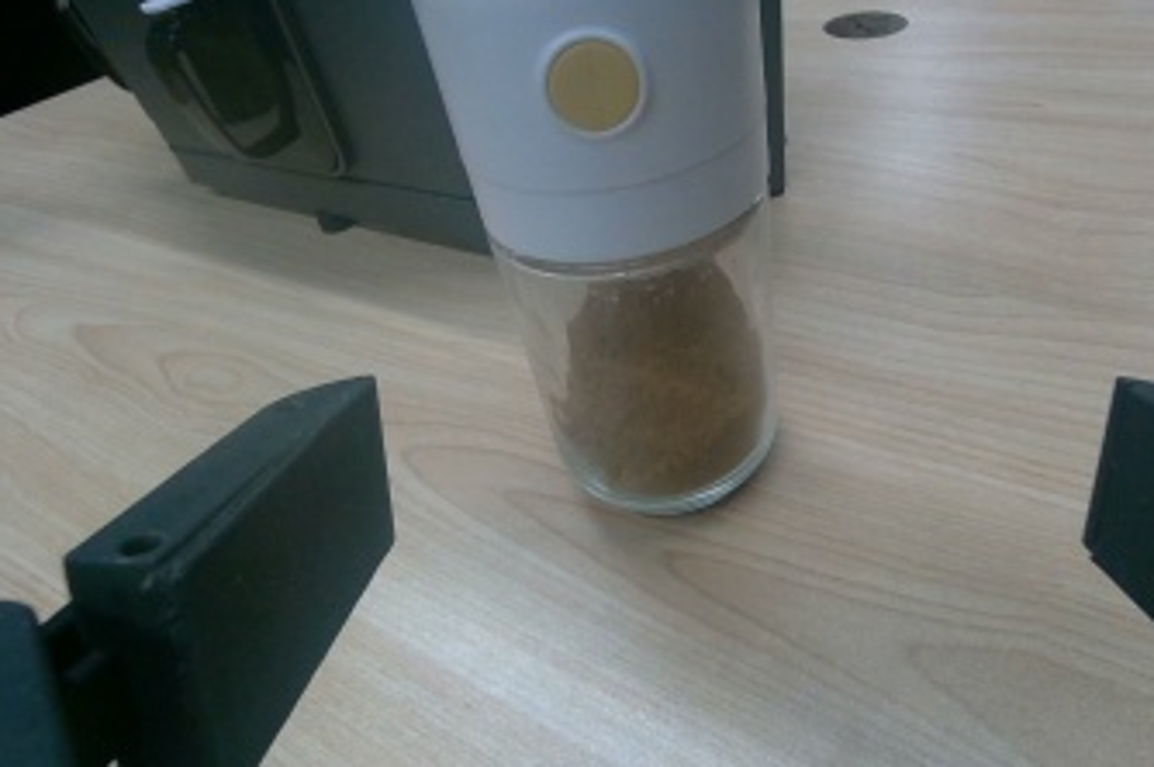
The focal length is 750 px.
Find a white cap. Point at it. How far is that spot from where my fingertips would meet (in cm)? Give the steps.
Where the fingertips would meet: pixel (728, 396), depth ≈ 11.2 cm
White cap: pixel (592, 32), depth ≈ 10.4 cm
Ahead = object depth − fingertip depth = 10.4 − 11.2 = -0.8 cm
Right of the fingertips ≈ -1.9 cm
Down from the fingertips ≈ -5.1 cm
Total distance = √(ahead² + right² + down²) = √((-0.8)² + (-1.9)² + (-5.1)²) = 5.5 cm
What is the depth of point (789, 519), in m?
0.177
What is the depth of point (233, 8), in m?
0.250
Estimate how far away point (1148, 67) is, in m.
0.337
